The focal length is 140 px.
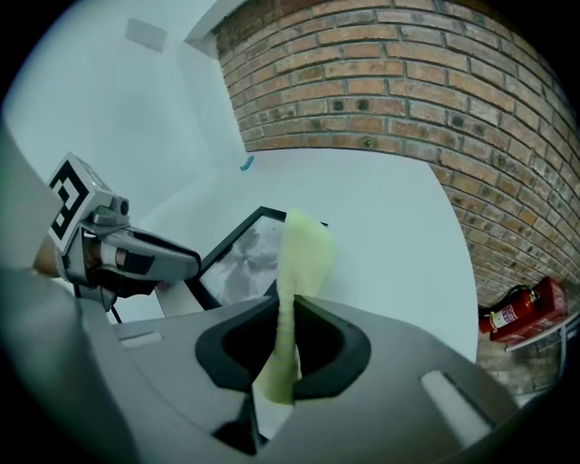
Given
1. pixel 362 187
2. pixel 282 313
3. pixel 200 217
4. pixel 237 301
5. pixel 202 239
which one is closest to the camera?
pixel 282 313

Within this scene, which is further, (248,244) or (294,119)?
(294,119)

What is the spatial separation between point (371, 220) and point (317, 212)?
76 millimetres

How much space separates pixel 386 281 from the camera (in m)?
0.109

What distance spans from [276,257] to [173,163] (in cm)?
61.8

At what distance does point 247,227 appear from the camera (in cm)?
18.9

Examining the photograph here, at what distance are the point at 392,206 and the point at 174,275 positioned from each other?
0.299 meters

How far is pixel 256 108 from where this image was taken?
0.470m

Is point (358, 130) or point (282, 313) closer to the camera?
point (282, 313)

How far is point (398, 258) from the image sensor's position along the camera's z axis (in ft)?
0.398

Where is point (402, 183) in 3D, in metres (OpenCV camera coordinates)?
(0.229, -0.092, 0.217)

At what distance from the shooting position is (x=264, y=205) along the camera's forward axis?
0.781 ft

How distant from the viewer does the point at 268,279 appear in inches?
5.01

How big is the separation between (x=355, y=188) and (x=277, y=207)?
0.144 meters

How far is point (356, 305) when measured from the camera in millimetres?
102

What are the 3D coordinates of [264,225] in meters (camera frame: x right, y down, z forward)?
(-0.033, -0.006, 0.187)

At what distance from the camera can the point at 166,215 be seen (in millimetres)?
319
